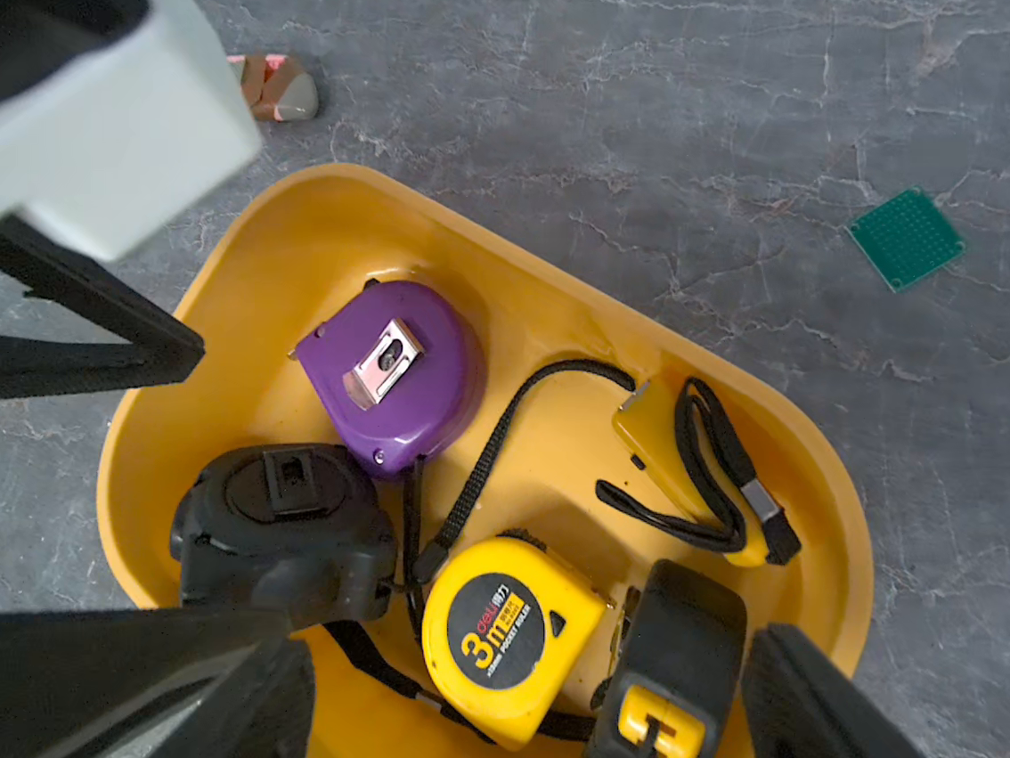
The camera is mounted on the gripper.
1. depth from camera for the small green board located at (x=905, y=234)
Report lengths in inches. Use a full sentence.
Measured from the camera, the small green board located at (x=905, y=234) is 9.0 in away.
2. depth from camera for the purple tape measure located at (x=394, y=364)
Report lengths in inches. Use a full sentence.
Measured from the camera, the purple tape measure located at (x=394, y=364) is 9.5 in away.
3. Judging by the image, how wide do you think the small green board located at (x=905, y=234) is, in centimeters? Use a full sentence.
Width-wise, the small green board located at (x=905, y=234) comes in at 3.0 cm.
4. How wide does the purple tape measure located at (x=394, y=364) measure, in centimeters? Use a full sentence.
The span of the purple tape measure located at (x=394, y=364) from edge to edge is 6.4 cm.
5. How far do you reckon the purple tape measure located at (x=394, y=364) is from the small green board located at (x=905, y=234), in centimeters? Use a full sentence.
Between the purple tape measure located at (x=394, y=364) and the small green board located at (x=905, y=234), the distance is 20.3 cm.
